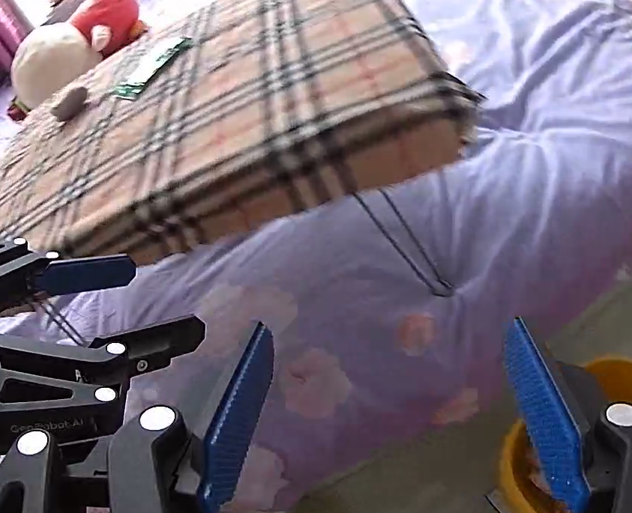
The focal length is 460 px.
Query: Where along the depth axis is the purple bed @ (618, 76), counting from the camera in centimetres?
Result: approximately 50.0 cm
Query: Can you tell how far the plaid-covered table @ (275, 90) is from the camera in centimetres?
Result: approximately 29.7 cm
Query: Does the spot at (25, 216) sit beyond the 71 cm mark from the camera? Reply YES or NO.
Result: NO
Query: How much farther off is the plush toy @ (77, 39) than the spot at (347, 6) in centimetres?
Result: approximately 81.8 cm
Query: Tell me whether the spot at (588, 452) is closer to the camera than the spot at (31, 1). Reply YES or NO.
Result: YES
